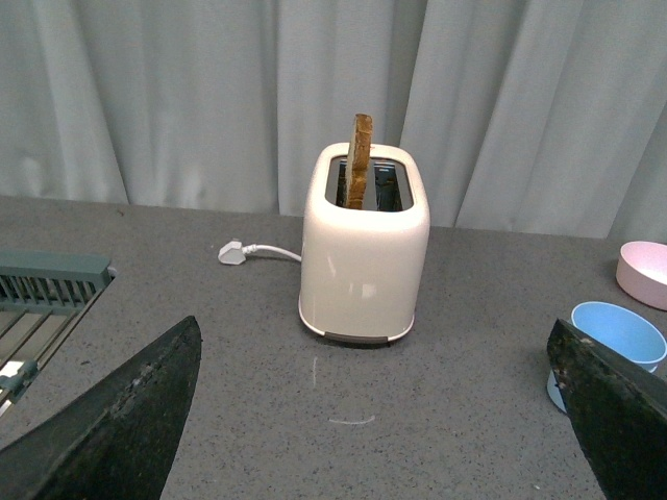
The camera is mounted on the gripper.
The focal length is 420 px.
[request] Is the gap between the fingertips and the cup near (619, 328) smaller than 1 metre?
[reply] yes
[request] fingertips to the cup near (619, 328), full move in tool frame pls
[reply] right by 280 mm, down by 205 mm and forward by 244 mm
